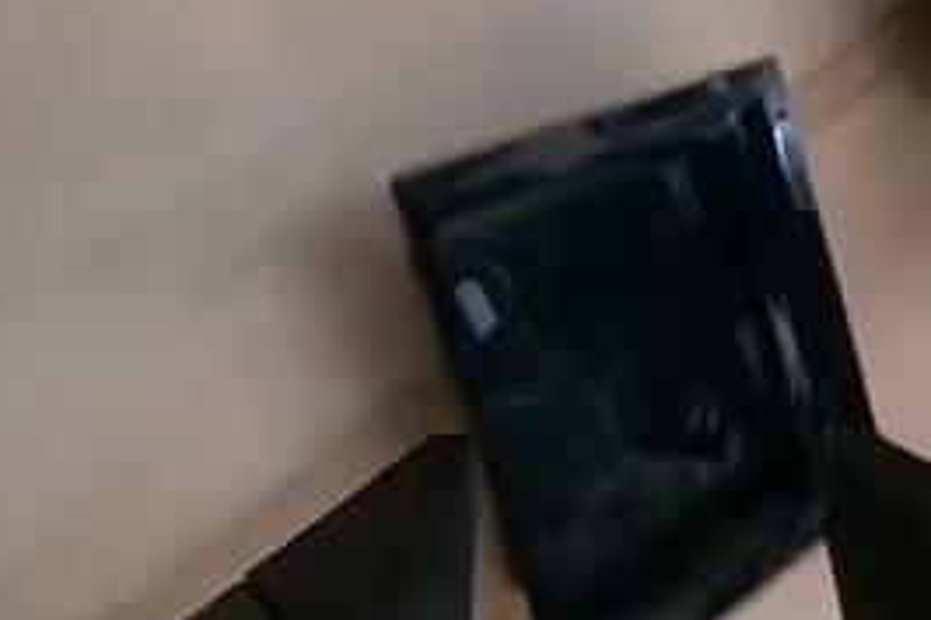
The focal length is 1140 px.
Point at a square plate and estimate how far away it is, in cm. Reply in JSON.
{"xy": [621, 243], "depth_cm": 13.5}
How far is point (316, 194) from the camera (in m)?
0.126
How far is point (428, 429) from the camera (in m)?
0.133
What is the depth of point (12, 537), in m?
0.104
